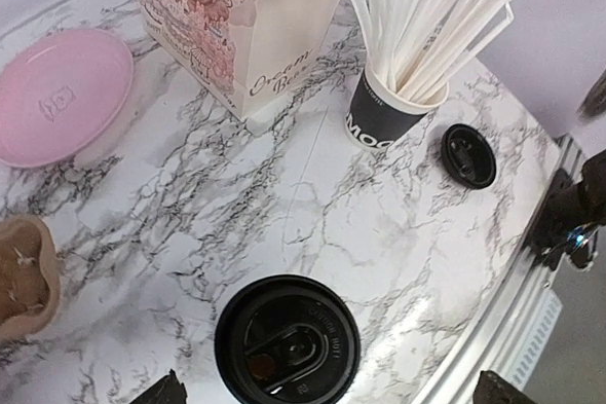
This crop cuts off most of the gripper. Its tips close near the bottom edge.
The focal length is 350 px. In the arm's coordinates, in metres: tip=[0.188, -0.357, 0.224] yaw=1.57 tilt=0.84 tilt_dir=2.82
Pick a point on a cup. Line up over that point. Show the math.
Cup: at (379, 117)
Where the gripper would land: (273, 372)
Error right in the image ≈ 0.103 m
Error up in the image ≈ 0.221 m
Image right, in the arm's axes = (cos(yaw), sin(yaw)) = (cos(1.57), sin(1.57)) = (0.001, 1.000)
Image up, in the arm's axes = (-sin(yaw), cos(yaw)) = (-1.000, 0.001)
Move = error right · image right + error up · image up = 0.103 · (0.001, 1.000) + 0.221 · (-1.000, 0.001) = (-0.221, 0.103) m
Goal = tip + move = (0.188, -0.357) + (-0.221, 0.103) = (-0.033, -0.254) m
Length of the move = √((-0.221)² + 0.103²) = 0.244 m
Already lined up (within 0.02 m)? 0.244 ≥ 0.02, so no
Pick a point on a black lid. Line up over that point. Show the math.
Black lid: at (466, 153)
Where the gripper would land: (273, 372)
Error right in the image ≈ 0.264 m
Error up in the image ≈ 0.245 m
Image right, in the arm's axes = (cos(yaw), sin(yaw)) = (cos(1.57), sin(1.57)) = (0.001, 1.000)
Image up, in the arm's axes = (-sin(yaw), cos(yaw)) = (-1.000, 0.001)
Move = error right · image right + error up · image up = 0.264 · (0.001, 1.000) + 0.245 · (-1.000, 0.001) = (-0.245, 0.264) m
Goal = tip + move = (0.188, -0.357) + (-0.245, 0.264) = (-0.057, -0.093) m
Length of the move = √((-0.245)² + 0.264²) = 0.360 m
Already lined up (within 0.02 m)? 0.360 ≥ 0.02, so no
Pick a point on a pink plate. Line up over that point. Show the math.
Pink plate: at (60, 93)
Where the gripper would land: (273, 372)
Error right in the image ≈ -0.251 m
Error up in the image ≈ 0.262 m
Image right, in the arm's axes = (cos(yaw), sin(yaw)) = (cos(1.57), sin(1.57)) = (0.001, 1.000)
Image up, in the arm's axes = (-sin(yaw), cos(yaw)) = (-1.000, 0.001)
Move = error right · image right + error up · image up = -0.251 · (0.001, 1.000) + 0.262 · (-1.000, 0.001) = (-0.262, -0.251) m
Goal = tip + move = (0.188, -0.357) + (-0.262, -0.251) = (-0.074, -0.608) m
Length of the move = √((-0.262)² + (-0.251)²) = 0.363 m
Already lined up (within 0.02 m)? 0.363 ≥ 0.02, so no
